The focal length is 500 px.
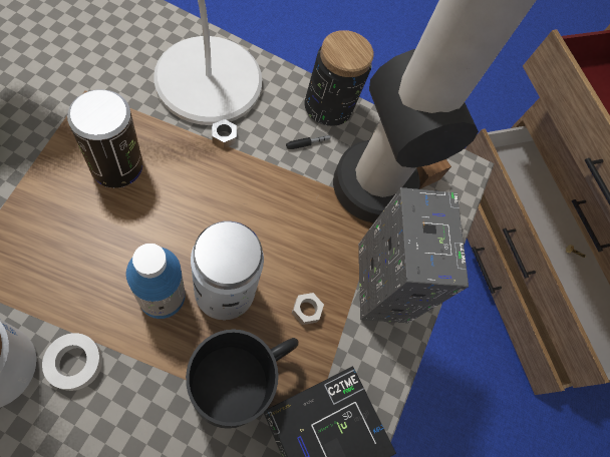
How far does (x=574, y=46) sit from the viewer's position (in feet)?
3.801

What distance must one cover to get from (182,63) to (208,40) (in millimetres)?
84

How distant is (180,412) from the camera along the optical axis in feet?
1.795

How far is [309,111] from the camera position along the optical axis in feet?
2.327

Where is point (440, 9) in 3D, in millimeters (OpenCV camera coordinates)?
(109, -176, 401)

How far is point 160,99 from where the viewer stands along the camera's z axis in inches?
26.95

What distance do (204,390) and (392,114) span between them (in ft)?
1.168

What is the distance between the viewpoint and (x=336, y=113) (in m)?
0.688

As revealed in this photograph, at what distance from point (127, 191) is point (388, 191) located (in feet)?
1.085

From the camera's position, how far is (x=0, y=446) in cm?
50.6

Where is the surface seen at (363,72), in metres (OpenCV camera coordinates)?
(0.073, -0.195, 0.625)

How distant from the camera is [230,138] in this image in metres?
0.666

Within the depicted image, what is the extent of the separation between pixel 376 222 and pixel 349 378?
6.81 inches

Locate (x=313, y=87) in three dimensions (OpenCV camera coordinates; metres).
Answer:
(0.011, -0.189, 0.668)

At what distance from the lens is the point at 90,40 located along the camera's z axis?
2.331 feet

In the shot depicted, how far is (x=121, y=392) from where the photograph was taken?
0.544 m
